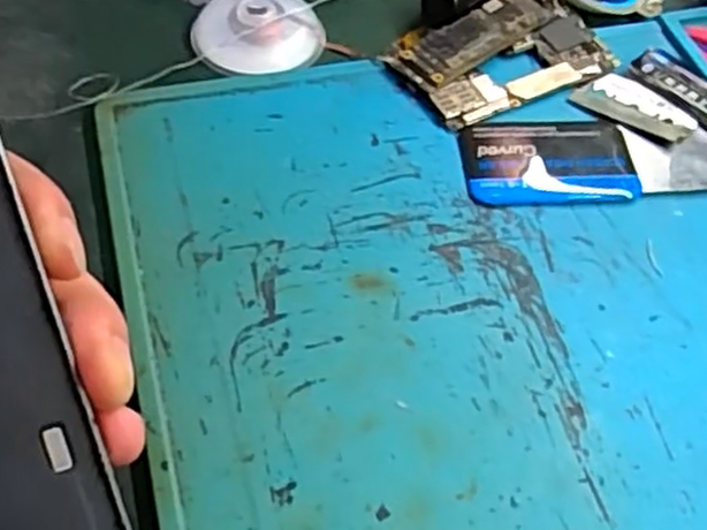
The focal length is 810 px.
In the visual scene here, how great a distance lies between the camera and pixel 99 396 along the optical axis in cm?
16.9

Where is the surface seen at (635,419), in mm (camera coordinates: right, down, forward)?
(74, 41, 208)

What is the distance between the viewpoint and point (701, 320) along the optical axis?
0.736 feet

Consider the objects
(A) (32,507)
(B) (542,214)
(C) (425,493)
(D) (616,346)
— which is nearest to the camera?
(A) (32,507)

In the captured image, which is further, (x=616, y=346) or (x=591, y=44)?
(x=591, y=44)

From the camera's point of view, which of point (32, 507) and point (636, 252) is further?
point (636, 252)

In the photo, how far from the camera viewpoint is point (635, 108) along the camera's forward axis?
274mm

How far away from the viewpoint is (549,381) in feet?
0.701

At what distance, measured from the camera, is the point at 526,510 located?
0.193 metres

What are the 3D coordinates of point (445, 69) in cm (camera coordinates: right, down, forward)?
(3.1, -6.6, 27.4)

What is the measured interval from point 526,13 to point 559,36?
14 mm

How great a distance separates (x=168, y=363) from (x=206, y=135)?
8.3cm

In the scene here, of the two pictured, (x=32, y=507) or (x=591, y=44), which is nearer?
(x=32, y=507)

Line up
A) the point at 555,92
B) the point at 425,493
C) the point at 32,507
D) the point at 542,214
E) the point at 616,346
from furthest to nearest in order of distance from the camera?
the point at 555,92
the point at 542,214
the point at 616,346
the point at 425,493
the point at 32,507

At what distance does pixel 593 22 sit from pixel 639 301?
0.123 m

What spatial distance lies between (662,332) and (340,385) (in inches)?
3.60

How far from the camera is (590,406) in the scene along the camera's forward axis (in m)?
0.210

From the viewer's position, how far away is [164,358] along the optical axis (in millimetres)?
213

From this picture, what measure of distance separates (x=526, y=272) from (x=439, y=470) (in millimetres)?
67

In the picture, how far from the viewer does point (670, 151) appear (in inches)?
10.31

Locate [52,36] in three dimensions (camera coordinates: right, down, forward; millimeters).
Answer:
(-103, -79, 290)

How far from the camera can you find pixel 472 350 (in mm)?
218

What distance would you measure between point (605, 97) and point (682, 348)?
10.1 centimetres
